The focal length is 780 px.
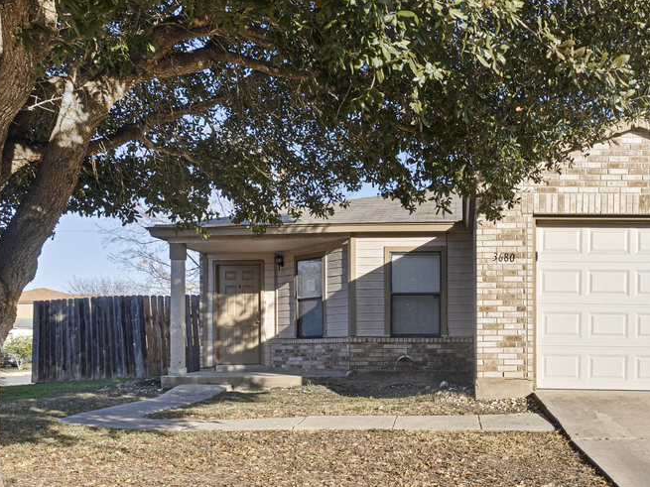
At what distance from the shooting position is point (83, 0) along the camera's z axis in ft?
14.9

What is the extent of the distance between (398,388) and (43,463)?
706 centimetres

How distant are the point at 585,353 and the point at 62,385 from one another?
11.3 metres

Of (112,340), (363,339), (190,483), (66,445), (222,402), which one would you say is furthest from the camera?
(112,340)

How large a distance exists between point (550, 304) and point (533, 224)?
114 centimetres

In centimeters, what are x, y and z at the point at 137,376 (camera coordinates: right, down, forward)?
(-426, 316, 1846)

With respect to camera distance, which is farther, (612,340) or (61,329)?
(61,329)

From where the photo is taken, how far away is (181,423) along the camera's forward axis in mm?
9679

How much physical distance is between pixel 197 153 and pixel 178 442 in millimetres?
3245

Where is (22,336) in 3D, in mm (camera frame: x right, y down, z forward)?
(-15075, 4955, 41360)

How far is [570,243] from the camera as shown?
10477mm

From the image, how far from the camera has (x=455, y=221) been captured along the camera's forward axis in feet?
47.7

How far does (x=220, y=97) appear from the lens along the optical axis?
760cm

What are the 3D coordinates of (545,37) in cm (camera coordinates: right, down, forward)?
(158, -145, 558)

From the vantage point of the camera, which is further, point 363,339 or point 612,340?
point 363,339

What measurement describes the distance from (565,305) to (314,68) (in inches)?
234

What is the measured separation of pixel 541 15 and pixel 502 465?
3644mm

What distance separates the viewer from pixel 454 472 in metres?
6.15

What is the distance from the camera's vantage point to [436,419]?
29.6 feet

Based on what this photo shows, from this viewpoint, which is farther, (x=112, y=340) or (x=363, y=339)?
(x=112, y=340)

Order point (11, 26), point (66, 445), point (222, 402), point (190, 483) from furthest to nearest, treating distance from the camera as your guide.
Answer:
1. point (222, 402)
2. point (66, 445)
3. point (190, 483)
4. point (11, 26)

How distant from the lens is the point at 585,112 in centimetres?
641

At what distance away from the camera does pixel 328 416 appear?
969 cm
